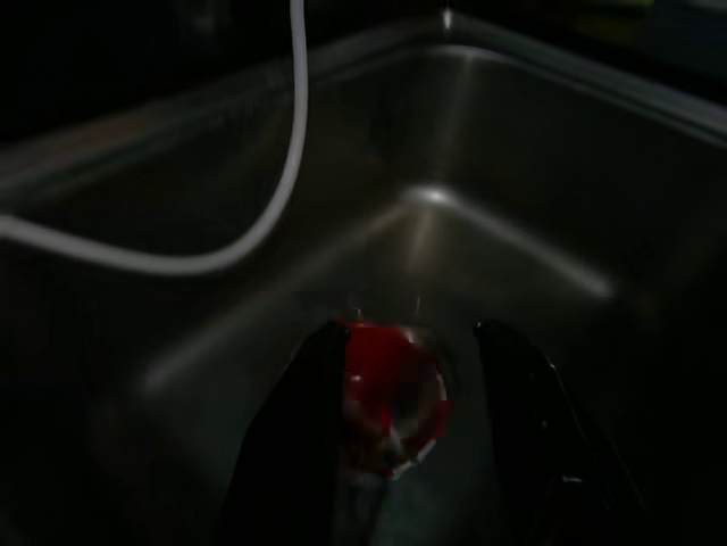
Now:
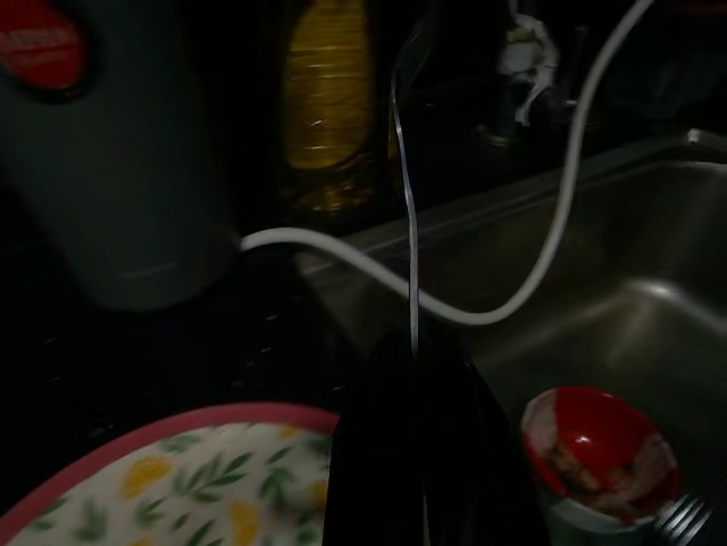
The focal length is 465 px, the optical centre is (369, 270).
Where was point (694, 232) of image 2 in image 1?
[461, 128]
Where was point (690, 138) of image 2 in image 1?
[445, 20]
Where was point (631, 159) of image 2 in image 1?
[382, 45]
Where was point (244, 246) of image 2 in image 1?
out of view
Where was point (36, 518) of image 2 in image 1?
out of view
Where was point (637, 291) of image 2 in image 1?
[416, 199]
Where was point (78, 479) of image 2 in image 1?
out of view
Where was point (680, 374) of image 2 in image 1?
[461, 282]
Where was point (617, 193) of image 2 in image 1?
[372, 88]
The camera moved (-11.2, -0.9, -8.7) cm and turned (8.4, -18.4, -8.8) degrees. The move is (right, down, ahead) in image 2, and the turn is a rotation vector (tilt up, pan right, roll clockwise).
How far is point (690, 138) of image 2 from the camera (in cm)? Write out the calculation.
In image 1: (445, 20)
Lens distortion: small
With the camera's turn undone = (445, 20) rotated by (-8.4, 18.4, 8.8) degrees = (638, 105)
Disparity in x = 638 − 690 = -52 px
Pixels from centre = 638 − 369 = 269 px
Depth = (focal length × move right − pixels from centre × move ahead) / disparity = (465 × (-11.2) − 269 × (-8.7)) / (-52) = (-5208 − (-2340.3)) / (-52) = -2867.7 / (-52) = 55.1 cm
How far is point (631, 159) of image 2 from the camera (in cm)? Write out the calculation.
In image 1: (382, 45)
Lens distortion: small
With the camera's turn undone = (382, 45) rotated by (-8.4, 18.4, 8.8) degrees = (563, 128)
Disparity in x = 563 − 631 = -68 px
Pixels from centre = 563 − 369 = 194 px
Depth = (focal length × move right − pixels from centre × move ahead) / disparity = (465 × (-11.2) − 194 × (-8.7)) / (-68) = (-5208 − (-1687.8)) / (-68) = -3520.2 / (-68) = 51.8 cm
